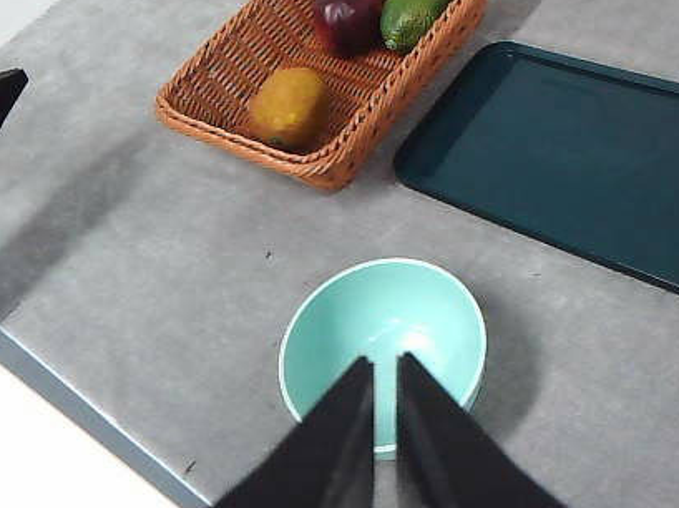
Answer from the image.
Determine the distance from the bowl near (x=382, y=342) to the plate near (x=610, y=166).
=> Looks like 7.9 inches.
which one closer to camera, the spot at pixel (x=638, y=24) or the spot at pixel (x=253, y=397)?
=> The spot at pixel (x=253, y=397) is closest.
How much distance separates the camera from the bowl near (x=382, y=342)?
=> Around 18.6 inches.
